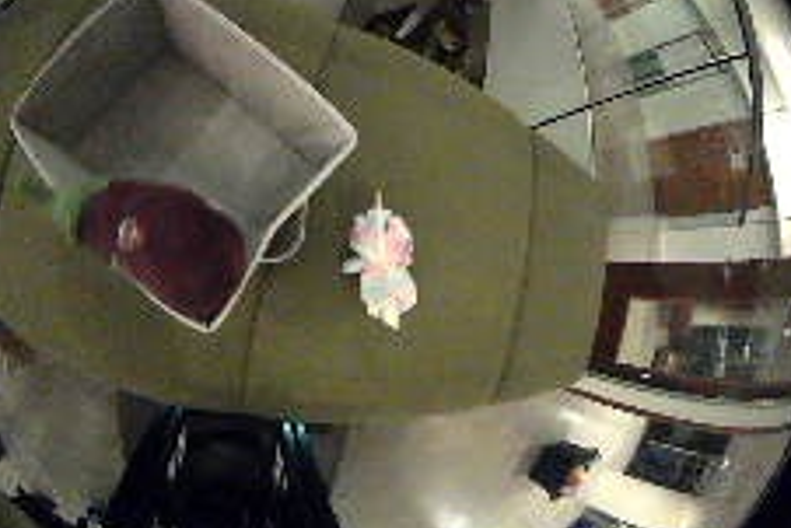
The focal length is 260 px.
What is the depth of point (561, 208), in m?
0.653
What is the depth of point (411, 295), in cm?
35.4
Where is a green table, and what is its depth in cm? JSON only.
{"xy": [474, 204], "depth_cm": 51.3}
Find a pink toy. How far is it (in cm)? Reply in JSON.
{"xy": [379, 260], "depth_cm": 33.9}
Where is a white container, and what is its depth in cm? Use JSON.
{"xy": [281, 120], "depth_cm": 31.2}
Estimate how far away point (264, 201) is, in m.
0.357
